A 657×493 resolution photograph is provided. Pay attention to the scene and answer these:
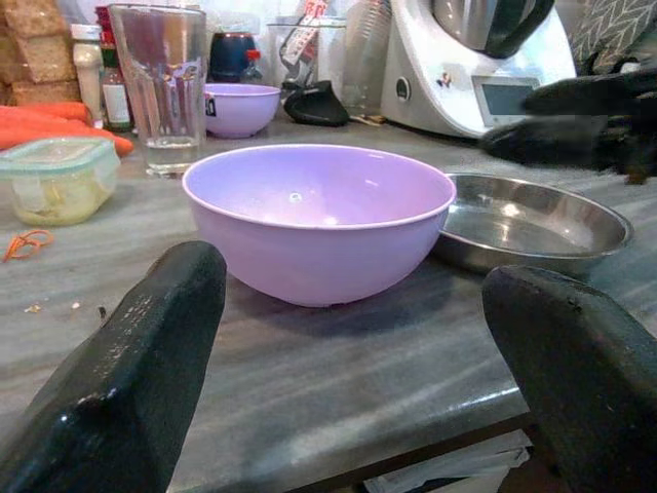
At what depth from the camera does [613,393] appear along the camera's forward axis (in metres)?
0.062

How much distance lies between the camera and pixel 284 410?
16.0 cm

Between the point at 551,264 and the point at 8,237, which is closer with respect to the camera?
the point at 551,264

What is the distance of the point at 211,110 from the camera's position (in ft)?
1.773

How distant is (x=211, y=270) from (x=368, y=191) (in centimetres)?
20.5

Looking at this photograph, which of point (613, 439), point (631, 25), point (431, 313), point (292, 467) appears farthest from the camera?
point (631, 25)

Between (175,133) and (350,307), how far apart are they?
0.281 m

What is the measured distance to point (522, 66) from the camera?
25.40 inches

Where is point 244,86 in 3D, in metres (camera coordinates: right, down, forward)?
(-0.134, -0.248, 0.641)

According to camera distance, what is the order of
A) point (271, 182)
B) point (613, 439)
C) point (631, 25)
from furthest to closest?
point (631, 25) → point (271, 182) → point (613, 439)

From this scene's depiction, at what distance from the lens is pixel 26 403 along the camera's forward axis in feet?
0.513

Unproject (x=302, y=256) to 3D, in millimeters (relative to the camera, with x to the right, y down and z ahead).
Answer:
(-12, 4, 176)

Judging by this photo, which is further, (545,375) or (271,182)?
(271,182)

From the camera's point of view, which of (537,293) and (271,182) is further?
(271,182)

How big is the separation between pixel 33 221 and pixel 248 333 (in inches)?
8.13

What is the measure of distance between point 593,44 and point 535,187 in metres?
0.684

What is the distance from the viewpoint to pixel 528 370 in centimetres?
8.4

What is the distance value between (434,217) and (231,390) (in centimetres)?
11.4

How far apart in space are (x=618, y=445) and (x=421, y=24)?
26.47 inches

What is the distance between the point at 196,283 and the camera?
80 mm

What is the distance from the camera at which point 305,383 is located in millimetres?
172

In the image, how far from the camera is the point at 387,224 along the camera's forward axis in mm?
169

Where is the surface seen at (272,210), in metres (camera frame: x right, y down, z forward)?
(-0.039, -0.024, 0.274)
